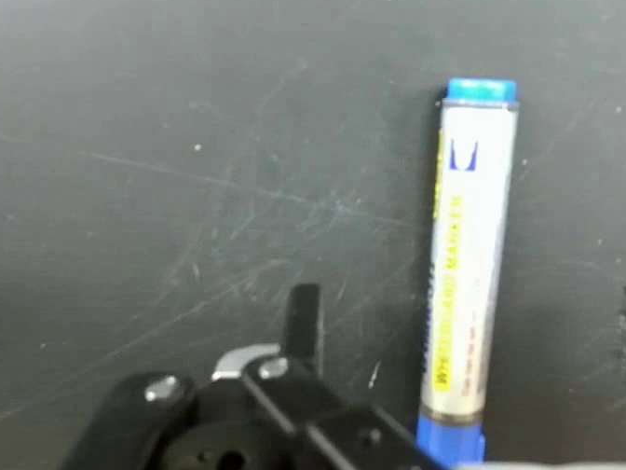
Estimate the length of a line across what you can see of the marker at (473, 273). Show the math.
Physical span ~ 1.9 cm
Edge pixels: (429, 269), (499, 276)
Span in the image = sqrt((499 - 429)**2 + (276 - 269)**2) = 70 px
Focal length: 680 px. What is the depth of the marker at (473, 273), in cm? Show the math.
Distance from the camera = focal length * physical span / span in the image = 680 * 1.9 / 70 = 18.5 cm
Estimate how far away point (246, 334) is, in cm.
19.8
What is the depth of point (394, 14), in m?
0.177
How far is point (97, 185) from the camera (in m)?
0.185
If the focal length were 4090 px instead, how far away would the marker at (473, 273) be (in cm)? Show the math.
Distance from the camera = focal length * physical span / span in the image = 4090 * 1.9 / 70 = 111.0 cm
